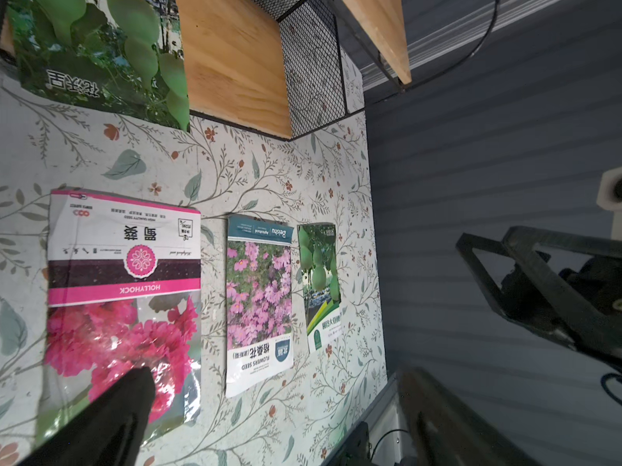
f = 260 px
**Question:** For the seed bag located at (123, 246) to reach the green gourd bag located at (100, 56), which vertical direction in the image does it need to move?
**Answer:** Up.

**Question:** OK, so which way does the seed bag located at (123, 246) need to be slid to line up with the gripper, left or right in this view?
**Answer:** Right.

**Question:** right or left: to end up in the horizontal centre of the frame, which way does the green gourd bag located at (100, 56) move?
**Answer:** Right.

